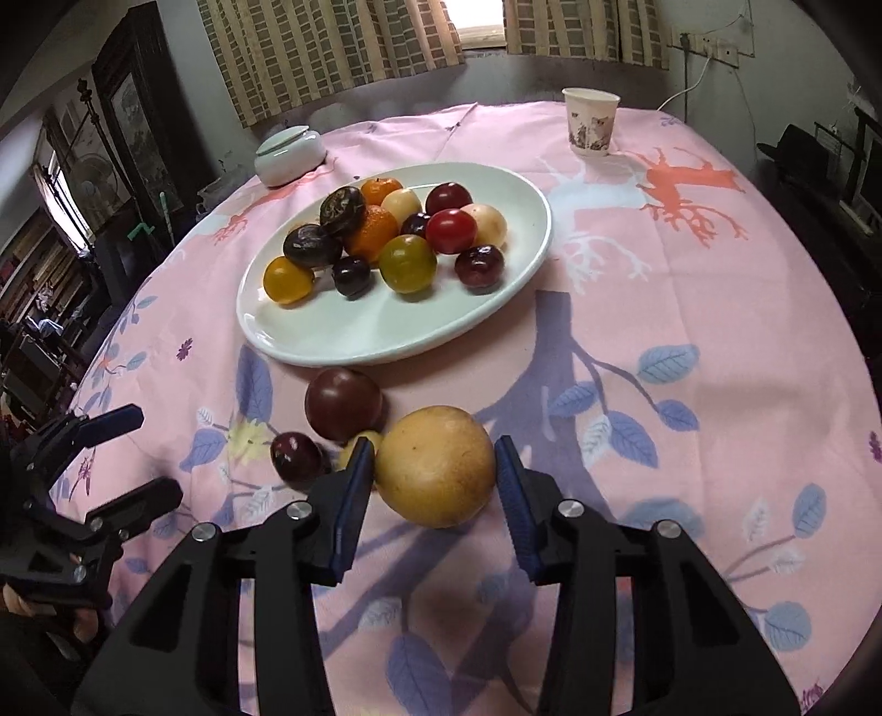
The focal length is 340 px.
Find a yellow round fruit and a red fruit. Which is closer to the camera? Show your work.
Yellow round fruit: pixel (436, 463), depth ≈ 10.2 cm
Red fruit: pixel (451, 229), depth ≈ 19.9 cm
Comparison: 10.2 < 19.9
Closer: yellow round fruit
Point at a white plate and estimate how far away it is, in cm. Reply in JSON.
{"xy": [381, 326], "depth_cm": 21.8}
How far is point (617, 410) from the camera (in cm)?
15.2
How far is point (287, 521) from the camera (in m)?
0.069
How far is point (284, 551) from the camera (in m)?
0.059
